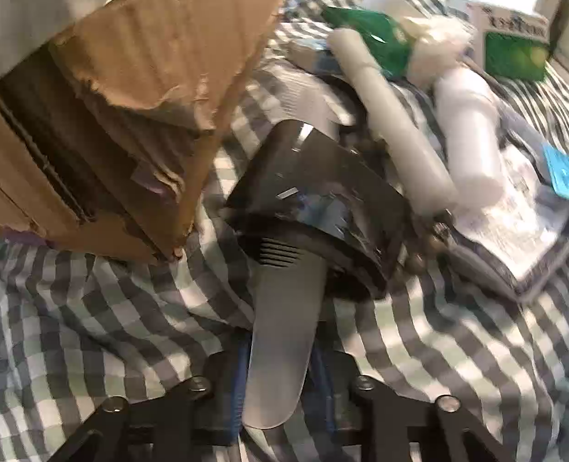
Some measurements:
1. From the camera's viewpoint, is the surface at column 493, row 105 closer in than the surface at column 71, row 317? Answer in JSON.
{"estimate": false}
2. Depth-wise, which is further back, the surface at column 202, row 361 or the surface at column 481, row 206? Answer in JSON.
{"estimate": "surface at column 481, row 206"}
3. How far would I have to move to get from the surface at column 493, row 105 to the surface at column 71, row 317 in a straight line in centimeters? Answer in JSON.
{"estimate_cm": 25.6}
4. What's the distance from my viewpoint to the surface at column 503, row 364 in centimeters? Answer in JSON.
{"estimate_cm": 8.4}
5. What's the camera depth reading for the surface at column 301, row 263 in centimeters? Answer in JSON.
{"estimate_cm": 10.0}
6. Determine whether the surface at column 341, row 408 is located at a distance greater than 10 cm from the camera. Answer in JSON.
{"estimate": false}
